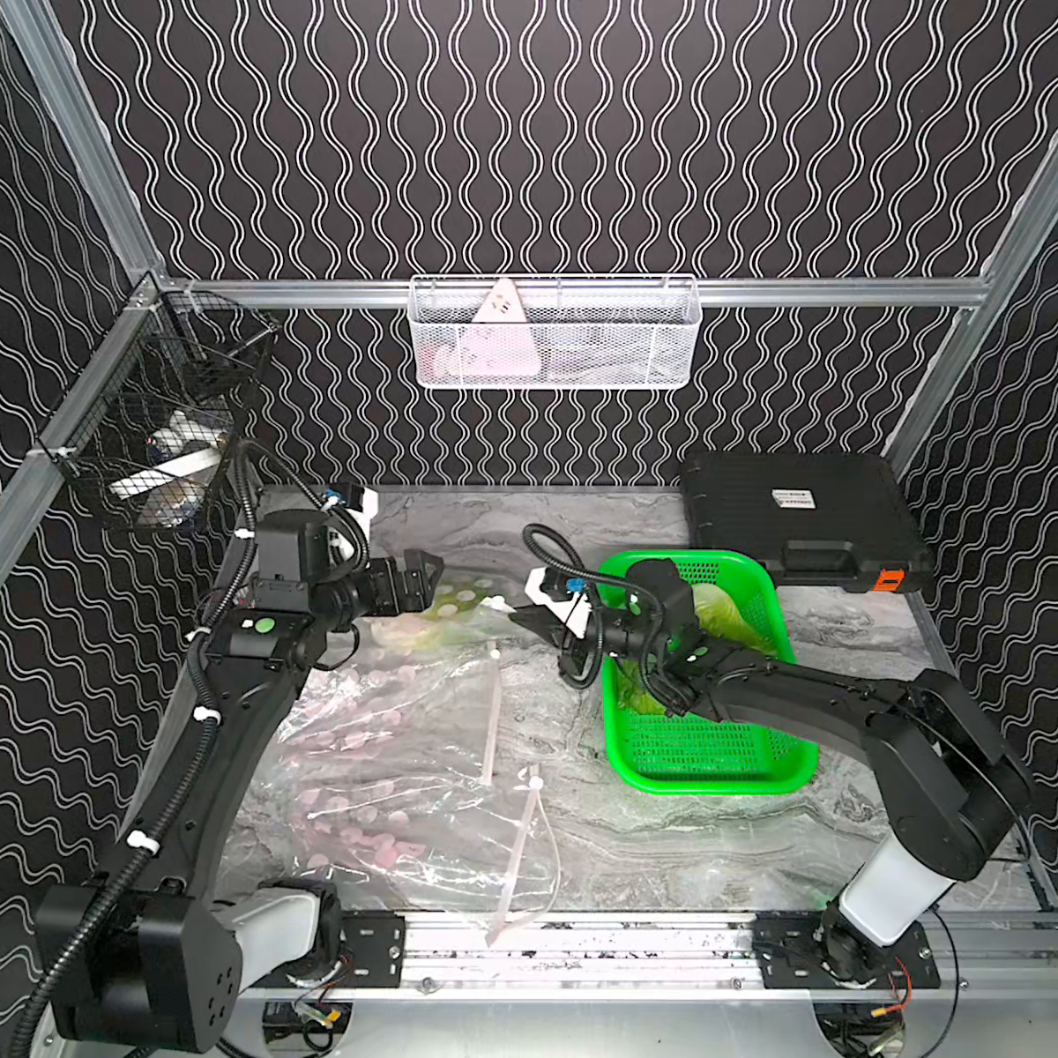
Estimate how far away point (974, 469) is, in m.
0.999
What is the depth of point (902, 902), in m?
0.578
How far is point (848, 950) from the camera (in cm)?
65.3
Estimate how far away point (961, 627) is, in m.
1.032
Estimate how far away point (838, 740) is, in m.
0.531
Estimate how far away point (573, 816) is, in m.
0.861
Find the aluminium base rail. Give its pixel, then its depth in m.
(715, 947), 0.769 m
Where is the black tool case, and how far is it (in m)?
(843, 522), 1.090 m
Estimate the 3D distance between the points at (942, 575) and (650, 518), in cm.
48.5
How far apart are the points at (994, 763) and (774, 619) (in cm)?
46.6
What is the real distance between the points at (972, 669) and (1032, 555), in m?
0.218
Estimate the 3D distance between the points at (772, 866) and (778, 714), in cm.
34.1
